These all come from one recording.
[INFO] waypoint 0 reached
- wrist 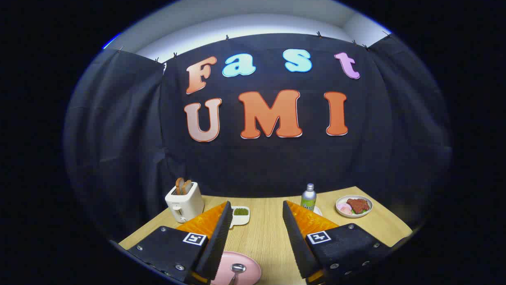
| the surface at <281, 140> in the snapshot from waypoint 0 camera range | 0.728 m. |
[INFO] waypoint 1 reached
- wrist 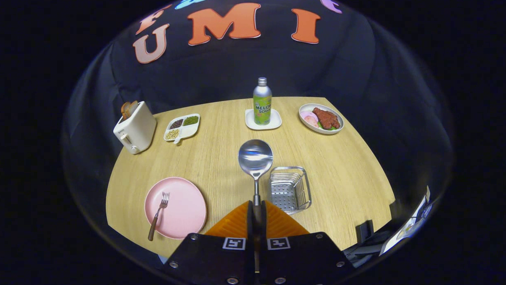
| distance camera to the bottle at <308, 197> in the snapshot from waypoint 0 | 0.424 m. |
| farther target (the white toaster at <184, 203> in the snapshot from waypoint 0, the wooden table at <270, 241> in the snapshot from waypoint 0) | The white toaster. |
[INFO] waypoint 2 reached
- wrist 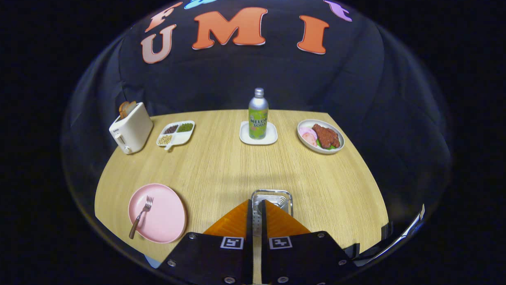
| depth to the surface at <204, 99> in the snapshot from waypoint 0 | 0.786 m. |
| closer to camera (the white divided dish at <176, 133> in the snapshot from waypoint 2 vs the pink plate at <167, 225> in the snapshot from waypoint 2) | The pink plate. |
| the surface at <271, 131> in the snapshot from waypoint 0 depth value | 0.725 m. |
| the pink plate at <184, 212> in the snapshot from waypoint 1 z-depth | 0.259 m. |
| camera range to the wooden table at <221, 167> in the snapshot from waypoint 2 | 0.374 m. |
